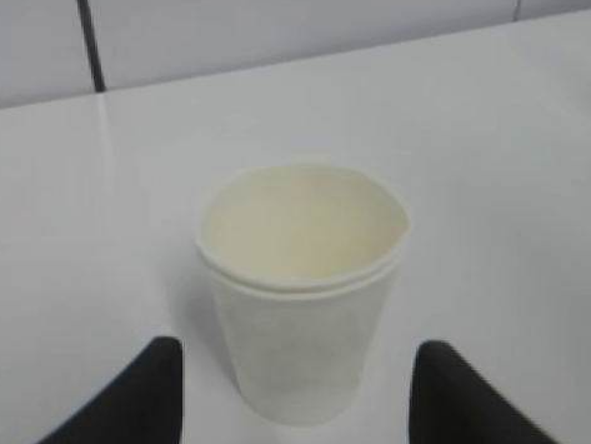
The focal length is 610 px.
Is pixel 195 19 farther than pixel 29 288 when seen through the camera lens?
Yes

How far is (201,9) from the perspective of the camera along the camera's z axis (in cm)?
48.1

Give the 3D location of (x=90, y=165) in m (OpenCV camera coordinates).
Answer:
(-0.126, -0.035, 0.377)

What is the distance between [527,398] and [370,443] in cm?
7.1

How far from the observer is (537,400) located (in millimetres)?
255

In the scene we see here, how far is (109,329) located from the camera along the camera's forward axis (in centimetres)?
27.8

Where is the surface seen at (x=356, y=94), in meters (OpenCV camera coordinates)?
(0.046, -0.096, 0.458)

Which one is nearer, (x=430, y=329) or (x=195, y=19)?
(x=430, y=329)

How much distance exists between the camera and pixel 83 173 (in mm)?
370

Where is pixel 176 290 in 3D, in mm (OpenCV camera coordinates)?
(-58, 33, 299)

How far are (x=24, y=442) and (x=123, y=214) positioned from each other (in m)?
0.14

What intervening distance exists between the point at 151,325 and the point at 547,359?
0.580 ft

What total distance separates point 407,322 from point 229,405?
0.09 meters

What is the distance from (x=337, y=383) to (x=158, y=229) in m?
0.14

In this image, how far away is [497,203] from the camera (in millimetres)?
362

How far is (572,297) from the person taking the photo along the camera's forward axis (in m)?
0.30

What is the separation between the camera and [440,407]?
98mm

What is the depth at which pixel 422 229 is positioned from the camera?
33.7cm

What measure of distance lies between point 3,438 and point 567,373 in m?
0.23

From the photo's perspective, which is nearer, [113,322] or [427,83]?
[113,322]

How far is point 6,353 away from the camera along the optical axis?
263mm
